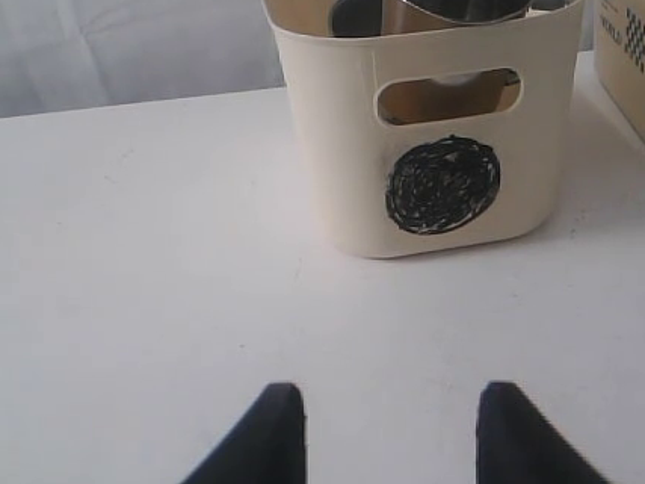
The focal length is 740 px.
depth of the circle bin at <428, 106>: 18 inches
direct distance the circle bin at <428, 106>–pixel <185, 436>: 9 inches
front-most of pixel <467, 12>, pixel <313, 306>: pixel <313, 306>
